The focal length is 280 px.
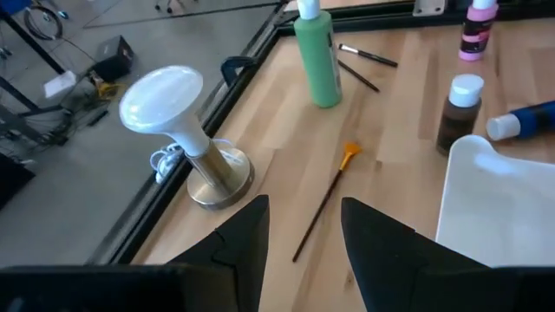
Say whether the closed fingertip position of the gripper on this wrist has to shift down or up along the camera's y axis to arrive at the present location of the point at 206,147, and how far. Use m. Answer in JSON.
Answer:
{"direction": "up", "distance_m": 0.032}

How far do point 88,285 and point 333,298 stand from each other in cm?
28.0

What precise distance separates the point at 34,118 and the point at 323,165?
3.121 metres

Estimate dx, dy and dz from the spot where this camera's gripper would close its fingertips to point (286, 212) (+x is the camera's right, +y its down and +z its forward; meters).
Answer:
(-0.002, 0.049, 0.243)

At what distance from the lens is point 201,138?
33.8 centimetres

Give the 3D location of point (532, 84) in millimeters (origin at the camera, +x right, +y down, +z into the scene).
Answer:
(335, -98, 368)

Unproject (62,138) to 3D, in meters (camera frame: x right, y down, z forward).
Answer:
(-1.791, -0.167, 2.283)

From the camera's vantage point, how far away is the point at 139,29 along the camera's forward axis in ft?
11.157

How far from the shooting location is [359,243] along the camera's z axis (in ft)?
0.288

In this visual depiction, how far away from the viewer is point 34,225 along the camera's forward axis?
1.747 m

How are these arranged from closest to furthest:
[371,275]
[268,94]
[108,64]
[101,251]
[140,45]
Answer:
1. [371,275]
2. [268,94]
3. [101,251]
4. [108,64]
5. [140,45]

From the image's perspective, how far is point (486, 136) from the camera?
33.8 cm

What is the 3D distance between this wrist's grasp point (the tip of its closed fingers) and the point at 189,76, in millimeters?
239

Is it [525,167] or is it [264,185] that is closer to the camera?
[525,167]

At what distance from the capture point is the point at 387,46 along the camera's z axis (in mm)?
508

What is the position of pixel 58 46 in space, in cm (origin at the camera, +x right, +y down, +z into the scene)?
(-271.4, -137.6, 340.4)

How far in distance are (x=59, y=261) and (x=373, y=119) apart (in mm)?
1839

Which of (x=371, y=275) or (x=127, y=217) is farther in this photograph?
(x=127, y=217)

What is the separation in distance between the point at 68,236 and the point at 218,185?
1725 mm

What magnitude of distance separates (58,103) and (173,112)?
9.798 feet

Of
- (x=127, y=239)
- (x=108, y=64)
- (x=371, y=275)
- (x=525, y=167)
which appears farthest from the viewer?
(x=108, y=64)

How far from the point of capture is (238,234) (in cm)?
7.3

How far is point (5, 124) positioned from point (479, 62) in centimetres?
293.2

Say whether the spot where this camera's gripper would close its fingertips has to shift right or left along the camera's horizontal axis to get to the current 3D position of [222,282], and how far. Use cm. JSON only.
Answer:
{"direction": "left", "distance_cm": 2.1}

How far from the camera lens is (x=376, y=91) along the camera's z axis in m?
0.442

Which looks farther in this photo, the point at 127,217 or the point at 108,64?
the point at 108,64

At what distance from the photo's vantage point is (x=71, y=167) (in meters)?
2.023
